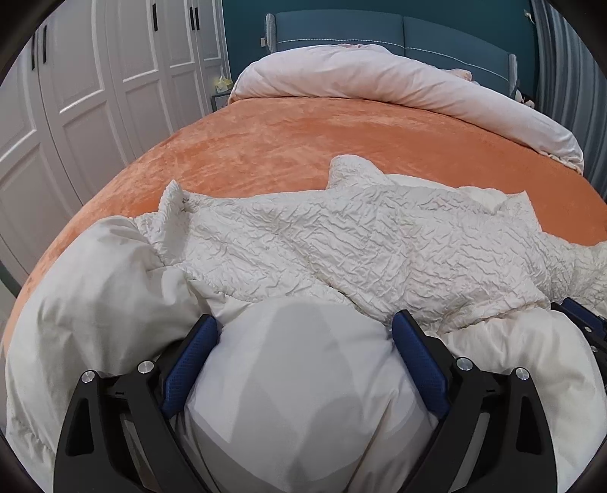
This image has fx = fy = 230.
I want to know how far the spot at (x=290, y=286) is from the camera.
11.2 cm
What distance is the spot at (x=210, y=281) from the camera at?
11.5 cm
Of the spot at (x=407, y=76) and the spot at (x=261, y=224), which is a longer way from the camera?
The spot at (x=407, y=76)
